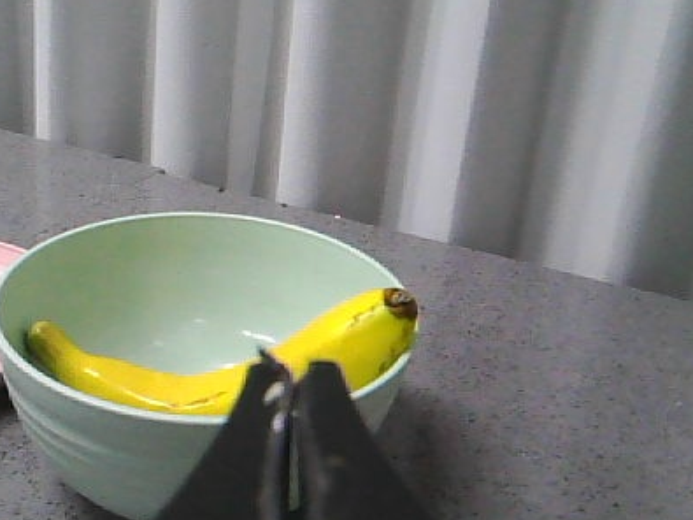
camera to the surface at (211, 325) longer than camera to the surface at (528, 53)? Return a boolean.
false
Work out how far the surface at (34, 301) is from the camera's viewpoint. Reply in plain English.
The surface at (34, 301) sits about 42 centimetres away.
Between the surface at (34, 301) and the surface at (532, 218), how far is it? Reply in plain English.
Approximately 46 centimetres.
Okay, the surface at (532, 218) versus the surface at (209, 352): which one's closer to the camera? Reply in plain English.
The surface at (209, 352) is in front.
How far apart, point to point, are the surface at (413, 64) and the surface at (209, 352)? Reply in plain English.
It's about 35 centimetres.
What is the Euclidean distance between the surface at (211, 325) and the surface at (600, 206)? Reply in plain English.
Around 36 centimetres, point to point.
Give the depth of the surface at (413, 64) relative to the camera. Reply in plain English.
Looks like 72 centimetres.
